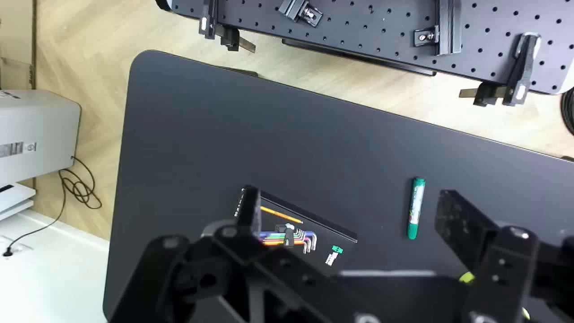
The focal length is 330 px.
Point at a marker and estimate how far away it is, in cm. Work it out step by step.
Location: (419, 182)
Endpoints: (409, 239), (420, 177)
Size in pixels = sqrt((420 - 409)^2 + (239 - 177)^2) = 63 px
Physical size ≈ 12.3 cm
Depth = focal length * physical size / size in pixels = 330 * 12.3 / 63 = 64.4 cm
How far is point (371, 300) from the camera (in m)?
0.08
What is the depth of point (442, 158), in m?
0.59
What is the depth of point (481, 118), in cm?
129.6
